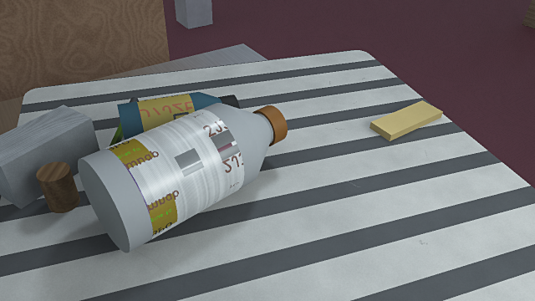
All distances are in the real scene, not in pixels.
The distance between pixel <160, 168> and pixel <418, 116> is 25.8 cm.
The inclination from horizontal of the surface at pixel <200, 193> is 84 deg.
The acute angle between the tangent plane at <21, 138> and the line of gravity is 90 deg.
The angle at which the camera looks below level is 38 deg.
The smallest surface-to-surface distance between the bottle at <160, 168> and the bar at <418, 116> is 10.0 cm.
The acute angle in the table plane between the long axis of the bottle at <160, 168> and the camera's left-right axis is 42 deg.
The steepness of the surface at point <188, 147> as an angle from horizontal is 29 deg.
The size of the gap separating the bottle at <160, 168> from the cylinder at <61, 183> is 1.5 cm.
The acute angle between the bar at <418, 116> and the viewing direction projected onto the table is 54 deg.
